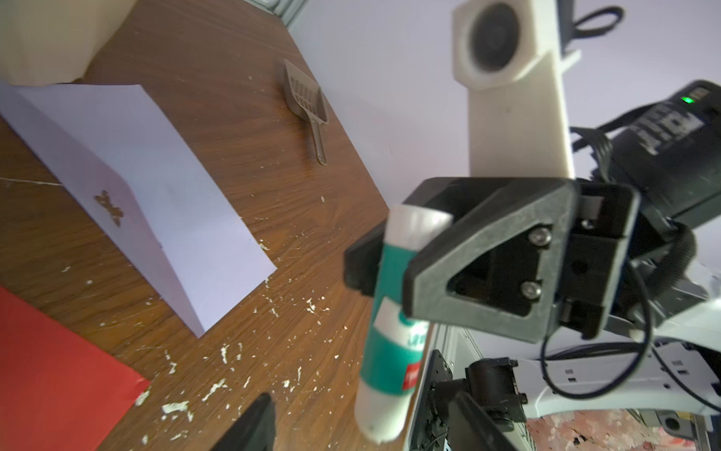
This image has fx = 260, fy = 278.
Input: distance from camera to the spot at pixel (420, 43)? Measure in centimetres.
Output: Around 54.9cm.
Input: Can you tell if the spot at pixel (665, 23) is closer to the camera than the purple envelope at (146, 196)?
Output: No.
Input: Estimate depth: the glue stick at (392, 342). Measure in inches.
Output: Around 3.6in.
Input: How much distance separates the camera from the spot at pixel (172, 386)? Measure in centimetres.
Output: Around 19.4cm.
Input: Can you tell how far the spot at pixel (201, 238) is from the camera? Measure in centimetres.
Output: Around 26.1cm.
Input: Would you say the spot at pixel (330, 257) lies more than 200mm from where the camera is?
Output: Yes.
